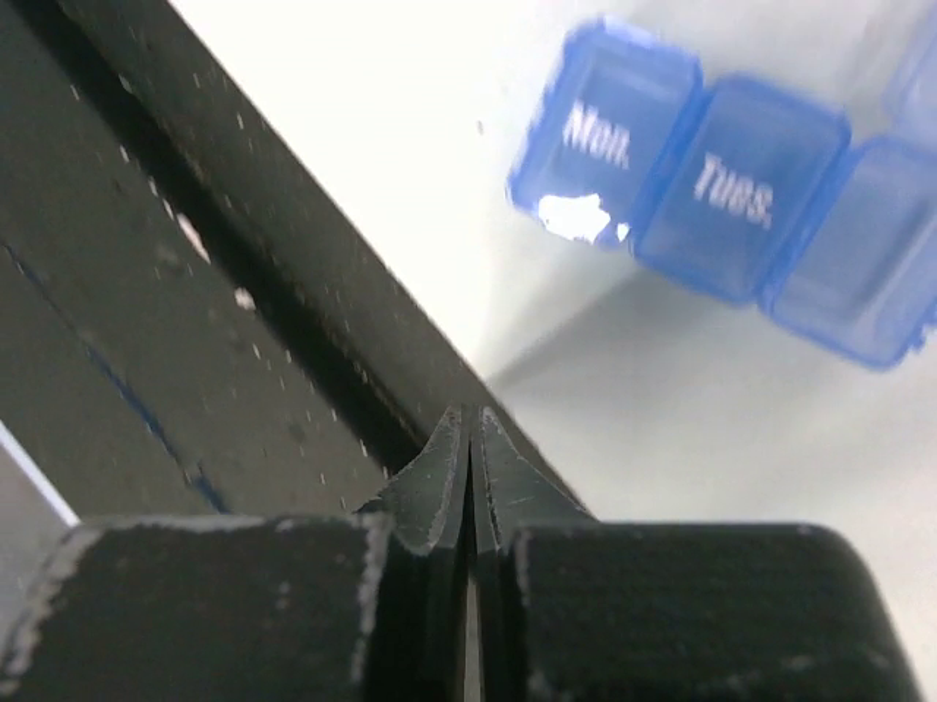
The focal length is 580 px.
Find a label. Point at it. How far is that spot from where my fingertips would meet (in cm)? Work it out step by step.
Where the fingertips would meet: pixel (470, 419), depth ≈ 14.9 cm
Label: pixel (729, 190), depth ≈ 11.8 cm
Ahead = object depth − fingertip depth = 11.8 − 14.9 = -3.1 cm
Right of the fingertips ≈ 5.4 cm
Down from the fingertips ≈ -5.1 cm
Straight-line distance = √(ahead² + right² + down²) = √((-3.1)² + 5.4² + (-5.1)²) = 8.0 cm
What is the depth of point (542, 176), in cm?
12.7
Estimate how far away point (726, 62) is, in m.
0.129
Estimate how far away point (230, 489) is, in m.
0.198
